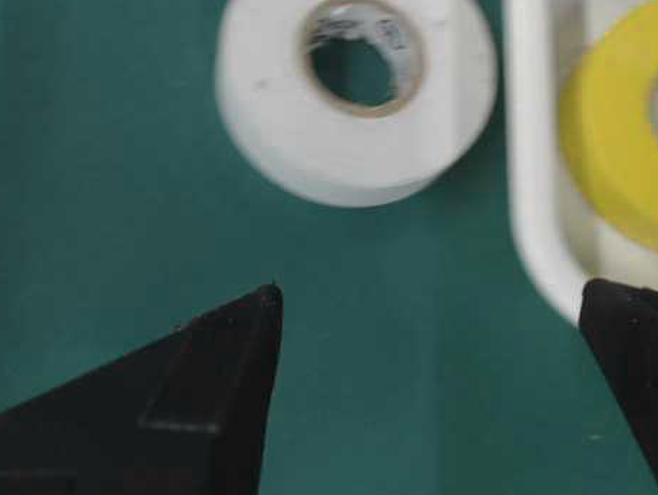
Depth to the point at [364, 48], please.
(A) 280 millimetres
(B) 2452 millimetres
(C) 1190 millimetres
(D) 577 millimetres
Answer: A
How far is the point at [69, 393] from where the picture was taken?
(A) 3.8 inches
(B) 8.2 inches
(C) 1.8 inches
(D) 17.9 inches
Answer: A
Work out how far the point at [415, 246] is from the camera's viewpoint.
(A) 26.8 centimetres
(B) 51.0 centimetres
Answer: A
